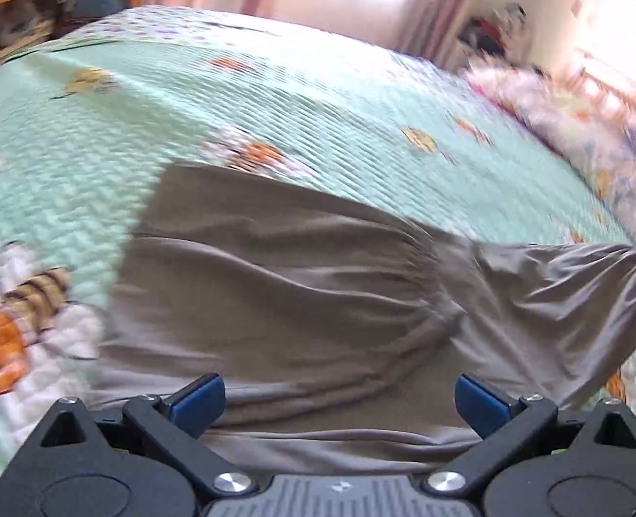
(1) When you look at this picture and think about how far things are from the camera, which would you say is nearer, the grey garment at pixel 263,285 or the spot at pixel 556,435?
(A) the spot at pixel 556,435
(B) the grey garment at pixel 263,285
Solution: A
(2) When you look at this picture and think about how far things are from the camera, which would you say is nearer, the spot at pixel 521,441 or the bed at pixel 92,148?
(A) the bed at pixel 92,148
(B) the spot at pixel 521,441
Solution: B
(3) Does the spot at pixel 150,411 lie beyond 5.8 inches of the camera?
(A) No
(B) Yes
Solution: A
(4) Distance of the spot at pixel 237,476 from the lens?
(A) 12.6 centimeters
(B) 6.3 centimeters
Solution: B
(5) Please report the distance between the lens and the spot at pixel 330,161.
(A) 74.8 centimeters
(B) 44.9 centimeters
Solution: B
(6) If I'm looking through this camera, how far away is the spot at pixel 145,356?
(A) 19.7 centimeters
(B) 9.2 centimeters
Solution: A
